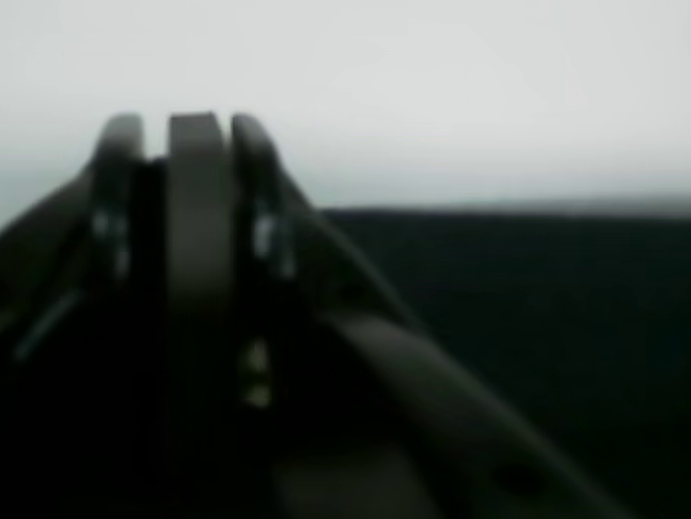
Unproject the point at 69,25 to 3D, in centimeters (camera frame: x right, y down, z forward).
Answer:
(-7.3, -6.2, 20.7)

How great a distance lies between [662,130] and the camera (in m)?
0.23

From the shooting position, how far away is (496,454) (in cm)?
7.0

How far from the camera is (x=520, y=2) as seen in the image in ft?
0.76

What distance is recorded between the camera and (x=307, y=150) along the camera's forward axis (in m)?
0.22

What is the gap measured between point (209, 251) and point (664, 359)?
157mm

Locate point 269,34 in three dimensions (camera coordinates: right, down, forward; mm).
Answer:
(-21, -60, 218)

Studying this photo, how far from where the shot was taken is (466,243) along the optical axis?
220 millimetres

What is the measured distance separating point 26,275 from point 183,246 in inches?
0.84

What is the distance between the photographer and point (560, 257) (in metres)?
0.22

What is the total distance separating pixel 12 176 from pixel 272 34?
78 millimetres

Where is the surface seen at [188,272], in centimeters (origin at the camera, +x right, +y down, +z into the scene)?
(-1.9, 0.2, 9.8)

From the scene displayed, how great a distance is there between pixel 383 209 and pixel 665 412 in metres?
0.08

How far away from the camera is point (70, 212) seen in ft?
0.31

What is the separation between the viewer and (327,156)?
217 millimetres

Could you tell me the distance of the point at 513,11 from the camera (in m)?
0.23

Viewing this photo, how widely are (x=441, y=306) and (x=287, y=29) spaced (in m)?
0.08
